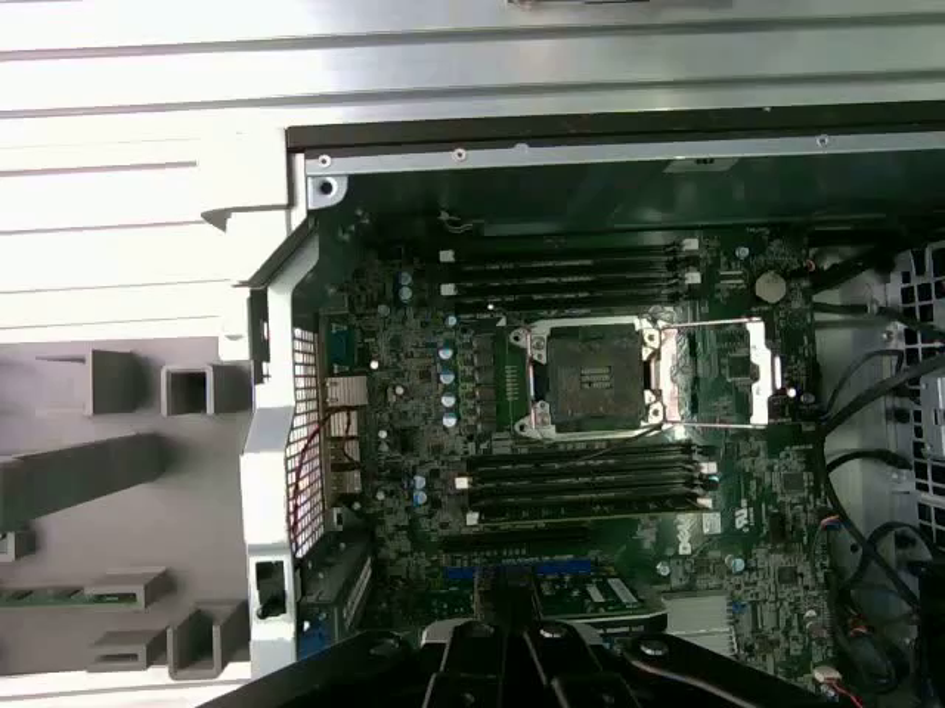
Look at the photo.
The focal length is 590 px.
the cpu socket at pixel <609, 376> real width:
2.8 inches
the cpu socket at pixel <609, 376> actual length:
5.5 inches
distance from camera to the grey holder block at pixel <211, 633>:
14.0 inches
